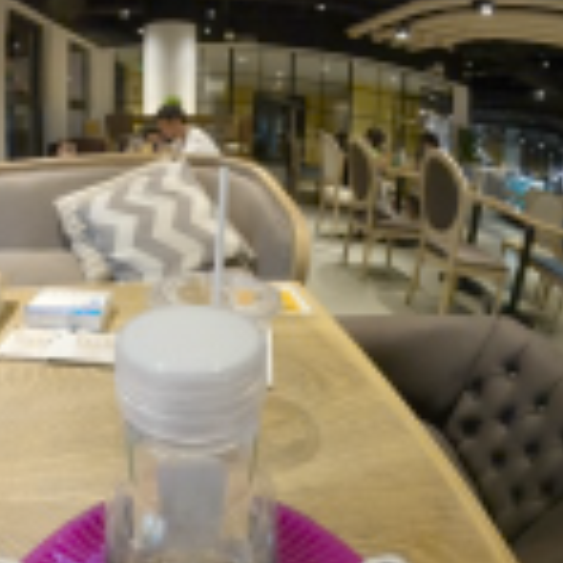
### what is distance of the point at (31, 264) to the camera
No need to be exact. Don't use digits.
one hundred fourteen centimetres

### Tell me which of the point at (250, 240) and the point at (240, 102) sits nearer to the lens.
the point at (250, 240)

### What's the z-distance of the point at (398, 102) from the camera? No need to be exact. Don't use digits.
six hundred nine centimetres

### In this picture, how far from the camera is the point at (498, 493)? No need to be exact. Don't use digits.
fifty-seven centimetres

